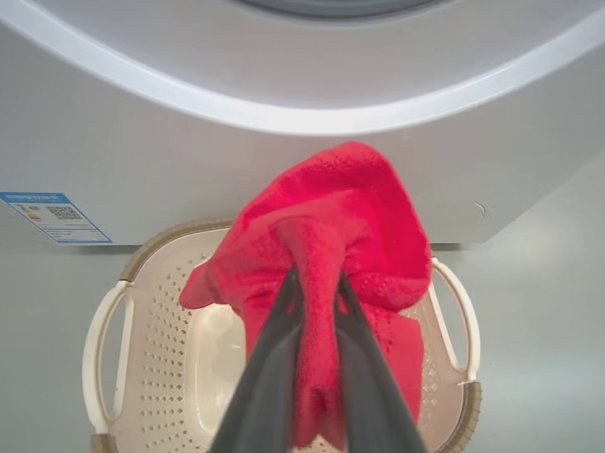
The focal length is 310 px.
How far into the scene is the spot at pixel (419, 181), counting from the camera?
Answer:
285 mm
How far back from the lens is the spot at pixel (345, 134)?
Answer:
236 mm
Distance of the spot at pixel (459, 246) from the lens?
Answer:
519 mm
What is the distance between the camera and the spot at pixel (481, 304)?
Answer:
478 mm
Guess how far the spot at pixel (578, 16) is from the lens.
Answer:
165 mm
